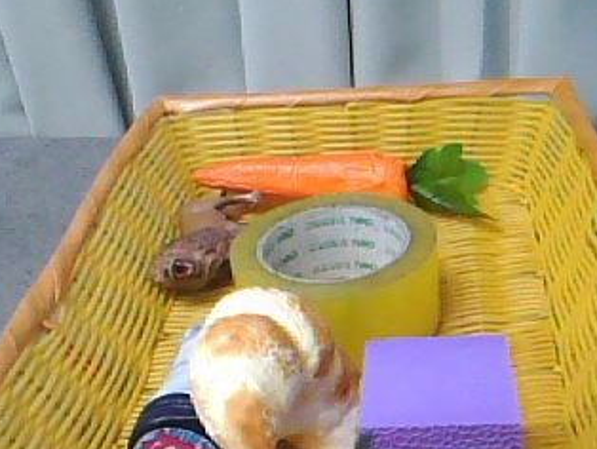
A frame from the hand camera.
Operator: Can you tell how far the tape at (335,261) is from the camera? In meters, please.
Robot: 0.526
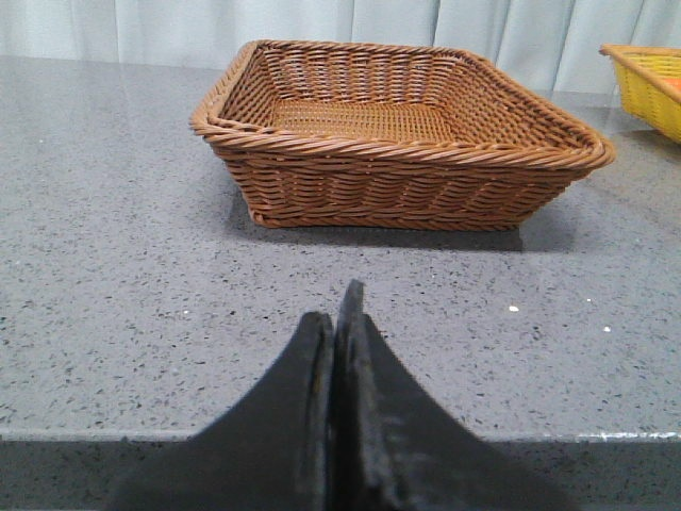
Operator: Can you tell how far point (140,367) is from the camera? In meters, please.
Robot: 0.208
